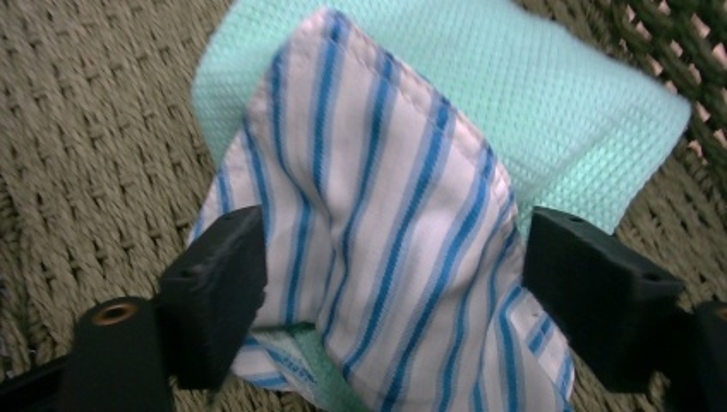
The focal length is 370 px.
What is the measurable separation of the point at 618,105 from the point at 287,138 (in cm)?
8.9

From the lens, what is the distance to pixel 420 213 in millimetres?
88

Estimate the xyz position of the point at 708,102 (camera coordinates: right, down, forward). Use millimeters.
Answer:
(121, -36, 129)

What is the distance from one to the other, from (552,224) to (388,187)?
0.037 metres

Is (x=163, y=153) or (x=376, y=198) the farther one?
(x=163, y=153)

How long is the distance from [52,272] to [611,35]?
0.241m

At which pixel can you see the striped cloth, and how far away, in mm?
(386,249), 90 mm

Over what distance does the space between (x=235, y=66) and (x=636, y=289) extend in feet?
0.343

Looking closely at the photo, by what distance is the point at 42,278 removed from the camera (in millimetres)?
141

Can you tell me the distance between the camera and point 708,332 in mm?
55

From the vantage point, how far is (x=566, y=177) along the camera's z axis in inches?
3.66

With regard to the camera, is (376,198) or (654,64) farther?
(654,64)

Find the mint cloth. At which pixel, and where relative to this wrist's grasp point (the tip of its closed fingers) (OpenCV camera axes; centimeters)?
[534, 95], offset (3.5, -3.7, -1.6)

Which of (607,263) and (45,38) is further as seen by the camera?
(45,38)

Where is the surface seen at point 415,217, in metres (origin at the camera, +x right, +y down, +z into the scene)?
(0.012, 0.003, 0.088)

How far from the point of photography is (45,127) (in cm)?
15.2

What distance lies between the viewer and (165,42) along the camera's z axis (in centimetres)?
15.9

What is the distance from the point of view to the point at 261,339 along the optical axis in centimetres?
10.3

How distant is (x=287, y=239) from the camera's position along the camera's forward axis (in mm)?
93
